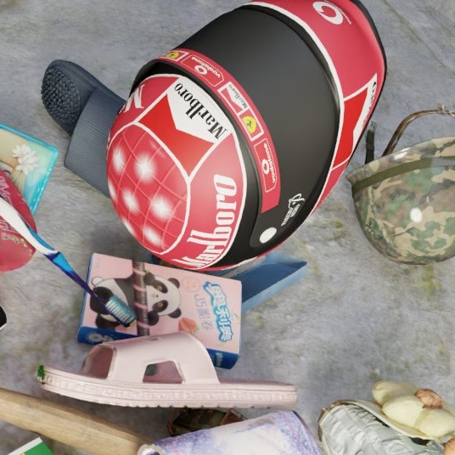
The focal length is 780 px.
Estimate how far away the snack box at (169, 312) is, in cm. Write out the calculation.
Edge pixels: (85, 299), (240, 327)
Physical size ≈ 15.3 cm
Size in pixels = √((240 − 85)² + (327 − 299)²) = 158 px
Depth = focal length × physical size ÷ size in pixels = 780 × 15.3 ÷ 158 = 75.5 cm
